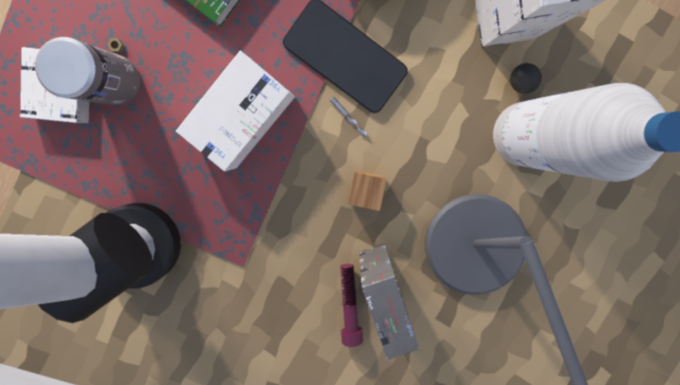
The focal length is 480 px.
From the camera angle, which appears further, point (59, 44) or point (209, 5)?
point (209, 5)

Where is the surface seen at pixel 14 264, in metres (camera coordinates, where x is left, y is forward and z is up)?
(0.274, 0.414, -0.061)

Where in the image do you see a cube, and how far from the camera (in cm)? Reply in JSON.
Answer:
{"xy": [367, 190], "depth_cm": 62.5}

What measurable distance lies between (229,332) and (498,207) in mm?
420

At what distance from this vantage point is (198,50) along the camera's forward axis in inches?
25.55

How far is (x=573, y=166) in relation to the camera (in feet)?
1.451

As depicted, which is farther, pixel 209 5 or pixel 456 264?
pixel 456 264

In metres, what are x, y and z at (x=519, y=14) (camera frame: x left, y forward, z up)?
(-0.187, 0.491, 0.184)

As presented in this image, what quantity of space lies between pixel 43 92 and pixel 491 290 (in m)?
0.650

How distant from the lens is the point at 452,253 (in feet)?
2.155

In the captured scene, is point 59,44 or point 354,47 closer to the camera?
point 59,44

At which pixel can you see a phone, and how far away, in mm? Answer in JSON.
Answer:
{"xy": [344, 56], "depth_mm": 637}

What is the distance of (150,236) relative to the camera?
64.2cm

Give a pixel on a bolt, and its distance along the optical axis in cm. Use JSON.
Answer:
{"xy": [350, 308], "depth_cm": 66.2}

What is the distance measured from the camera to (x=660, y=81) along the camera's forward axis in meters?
0.641

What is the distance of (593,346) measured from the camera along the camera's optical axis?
686mm

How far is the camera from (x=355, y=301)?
0.668 m

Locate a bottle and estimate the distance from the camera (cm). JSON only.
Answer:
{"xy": [592, 132], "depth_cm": 40.3}

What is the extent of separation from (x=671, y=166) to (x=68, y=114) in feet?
2.679

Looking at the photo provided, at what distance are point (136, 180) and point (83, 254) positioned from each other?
19.1cm

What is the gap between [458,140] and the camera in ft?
2.155
